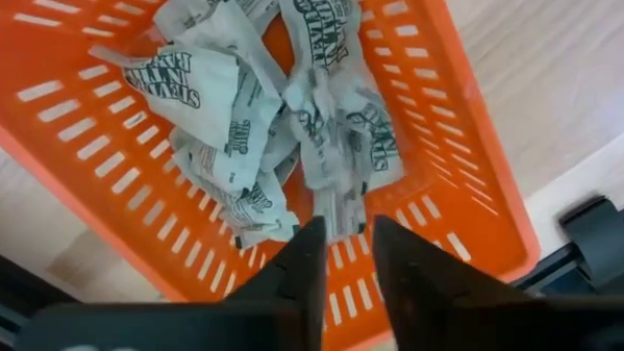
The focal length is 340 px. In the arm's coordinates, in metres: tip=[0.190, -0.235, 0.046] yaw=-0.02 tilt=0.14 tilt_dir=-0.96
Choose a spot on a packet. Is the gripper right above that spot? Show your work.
Packet: at (189, 7)
Where the gripper would land: (335, 185)
Gap right in the image ~ -0.051 m
Gap up in the image ~ 0.063 m
Image right, in the arm's axes = (cos(yaw), sin(yaw)) = (cos(-0.02), sin(-0.02)) = (1.000, -0.020)
Image up, in the arm's axes = (-sin(yaw), cos(yaw)) = (0.020, 1.000)
Move = gap right * image right + gap up * image up = -0.051 * (1.000, -0.020) + 0.063 * (0.020, 1.000) = (-0.050, 0.064) m
Goal = tip + move = (0.190, -0.235) + (-0.050, 0.064) = (0.140, -0.171) m
Length of the move = sqrt((-0.050)**2 + 0.064**2) = 0.081 m
Lined up (within 0.02 m)? 0.081 >= 0.02, so no
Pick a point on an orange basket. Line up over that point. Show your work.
Orange basket: at (64, 113)
Where the gripper would land: (335, 185)
Gap right in the image ~ -0.084 m
Gap up in the image ~ 0.036 m
Image right, in the arm's axes = (cos(yaw), sin(yaw)) = (cos(-0.02), sin(-0.02)) = (1.000, -0.020)
Image up, in the arm's axes = (-sin(yaw), cos(yaw)) = (0.020, 1.000)
Move = gap right * image right + gap up * image up = -0.084 * (1.000, -0.020) + 0.036 * (0.020, 1.000) = (-0.083, 0.038) m
Goal = tip + move = (0.190, -0.235) + (-0.083, 0.038) = (0.107, -0.197) m
Length of the move = sqrt((-0.083)**2 + 0.038**2) = 0.091 m
Already lined up (within 0.02 m)? 0.091 >= 0.02, so no
